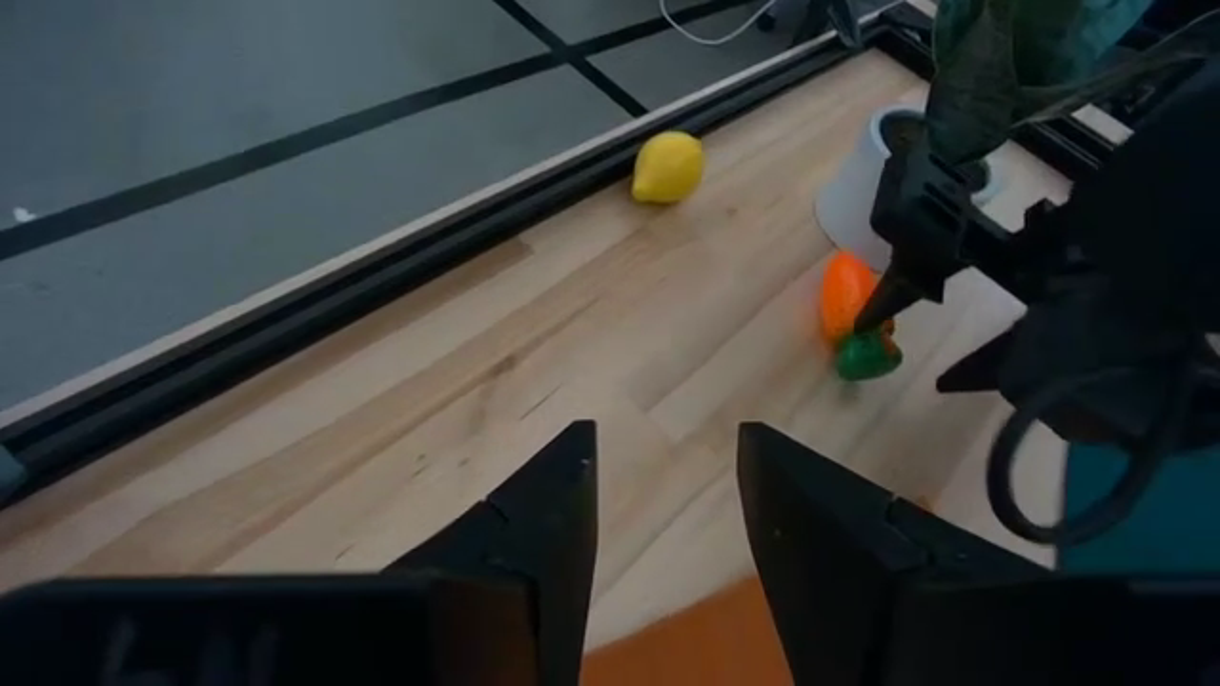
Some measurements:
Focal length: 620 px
Is the yellow toy lemon less than 30 millimeters wide? (yes/no) Answer: No.
Could you work out how the white pot @ (x=845, y=197) must move to reach the yellow toy lemon @ (x=668, y=180), in terms of the camera's left/right, up/down and forward/back? Roughly is fine. Answer: Left 126 millimeters / up 4 millimeters / back 29 millimeters.
